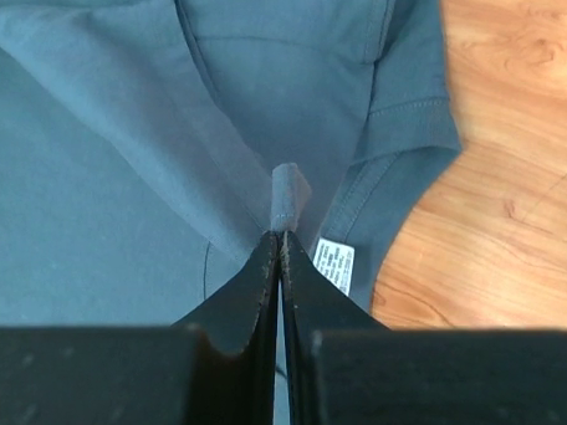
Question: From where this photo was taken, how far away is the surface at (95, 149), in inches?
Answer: 11.3in

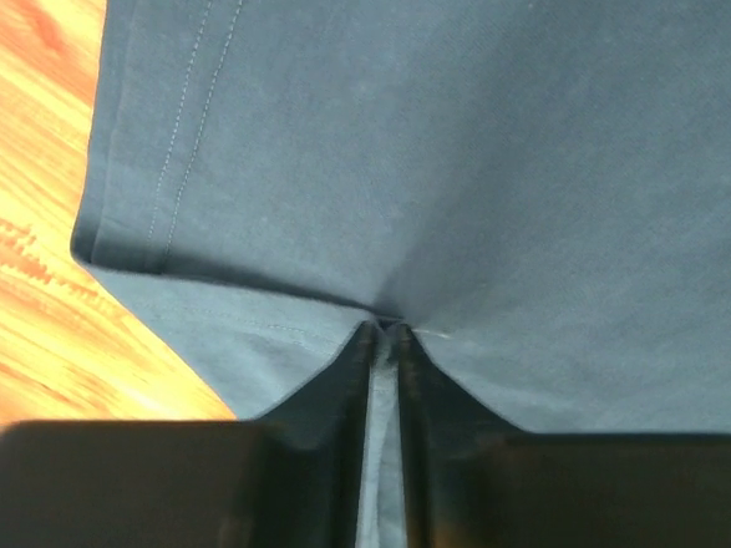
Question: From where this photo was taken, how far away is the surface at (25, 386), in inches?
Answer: 9.4in

